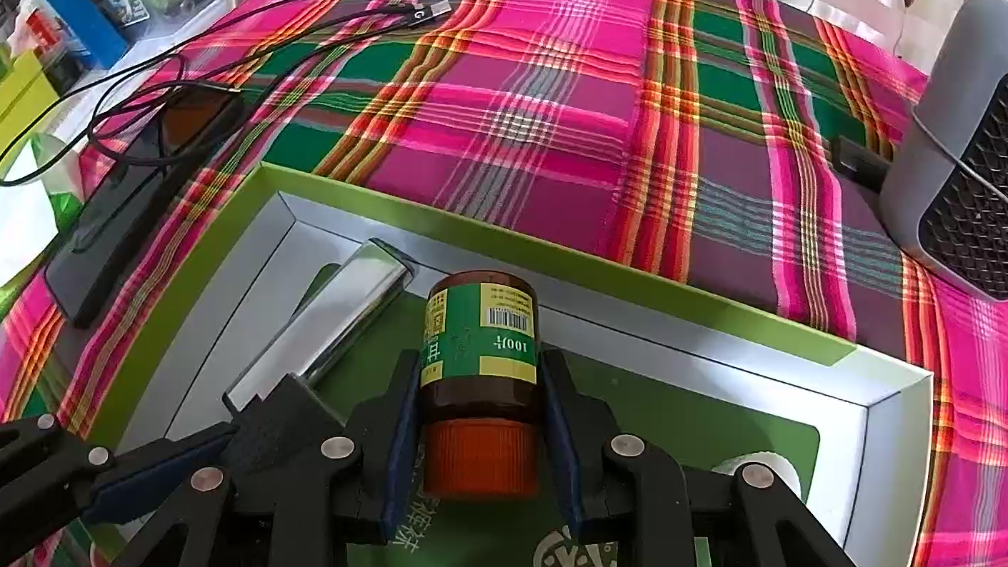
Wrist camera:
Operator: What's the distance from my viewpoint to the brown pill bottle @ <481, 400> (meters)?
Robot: That's 0.094 meters.
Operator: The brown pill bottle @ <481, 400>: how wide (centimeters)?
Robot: Around 2.7 centimeters, I'd say.
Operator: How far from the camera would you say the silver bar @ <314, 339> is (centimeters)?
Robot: The silver bar @ <314, 339> sits about 13.0 centimeters away.
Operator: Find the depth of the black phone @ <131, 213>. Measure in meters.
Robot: The camera is 0.179 meters from the black phone @ <131, 213>.
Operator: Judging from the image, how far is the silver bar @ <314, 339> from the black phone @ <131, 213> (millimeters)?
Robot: Roughly 147 millimeters in a straight line.
